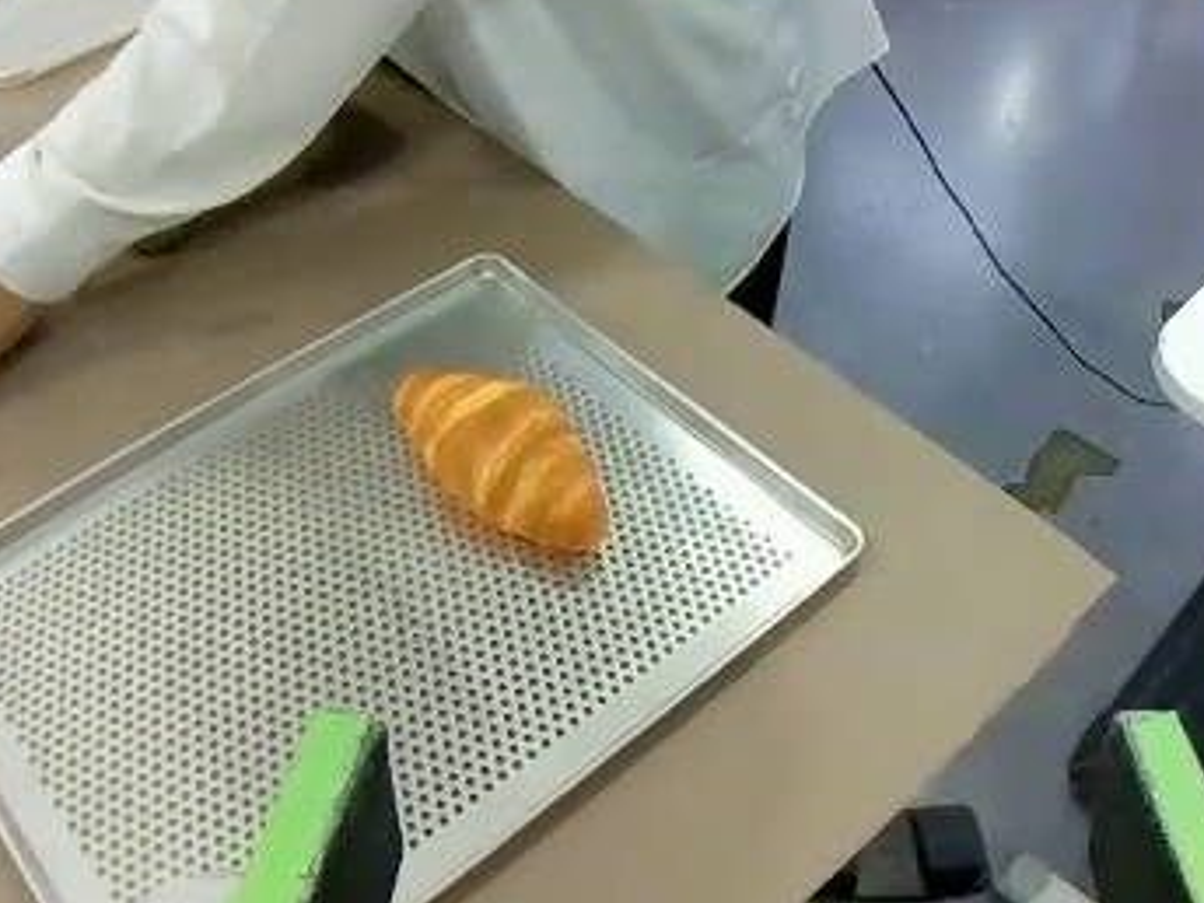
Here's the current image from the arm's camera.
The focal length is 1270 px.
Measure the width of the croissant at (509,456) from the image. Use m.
Roughly 0.075 m

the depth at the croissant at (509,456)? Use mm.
Roughly 595 mm

